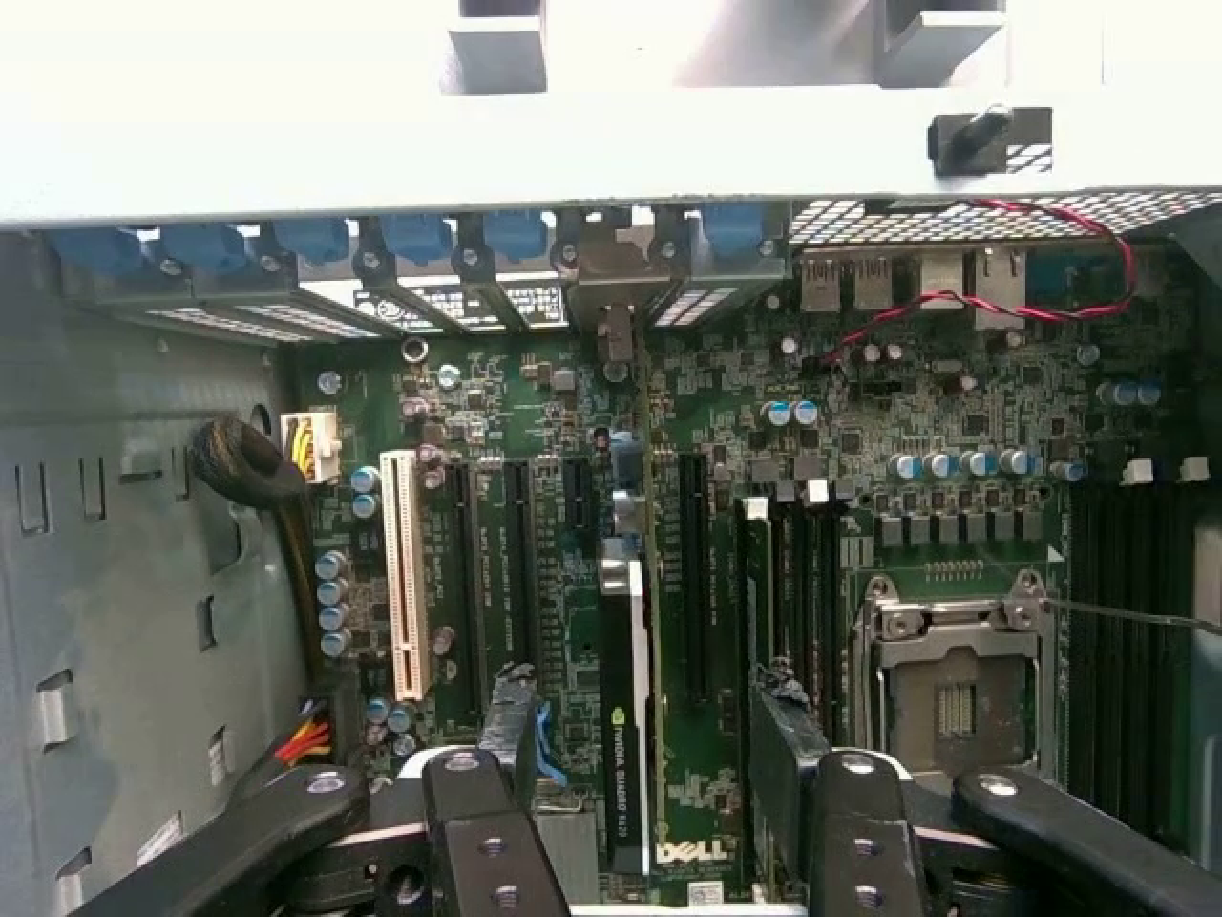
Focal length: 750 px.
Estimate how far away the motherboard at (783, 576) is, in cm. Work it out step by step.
Actual span ≈ 27.2 cm
Edges: (325, 626), (1074, 545)
Span in pixels = √((1074 − 325)² + (626 − 545)²) = 753 px
Distance = focal length × actual span ÷ span in pixels = 750 × 27.2 ÷ 753 = 27.1 cm
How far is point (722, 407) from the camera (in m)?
0.267
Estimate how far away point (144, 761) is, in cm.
17.7
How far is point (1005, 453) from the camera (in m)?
0.269
